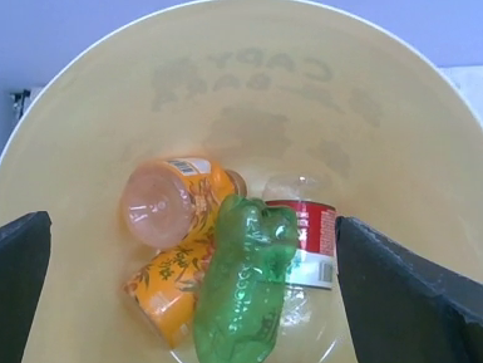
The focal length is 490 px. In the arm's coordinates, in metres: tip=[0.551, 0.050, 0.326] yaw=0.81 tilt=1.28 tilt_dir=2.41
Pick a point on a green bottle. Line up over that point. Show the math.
Green bottle: at (238, 310)
Going straight down, the gripper lands at: (231, 305)
Gap right in the picture ≈ 0.004 m
Gap up in the picture ≈ -0.003 m
Picture right, in the arm's axes = (cos(yaw), sin(yaw)) = (cos(0.81), sin(0.81)) = (0.689, 0.724)
Picture up, in the arm's axes = (-sin(yaw), cos(yaw)) = (-0.724, 0.689)
Move = gap right × picture right + gap up × picture up = 0.004 × (0.689, 0.724) + (-0.003) × (-0.724, 0.689) = (0.005, 0.001) m
New position = tip + move = (0.551, 0.050) + (0.005, 0.001) = (0.556, 0.051) m
Length of the move = √(0.005² + 0.001²) = 0.005 m
Lined up already (within 0.02 m)? 0.005 < 0.02, so yes
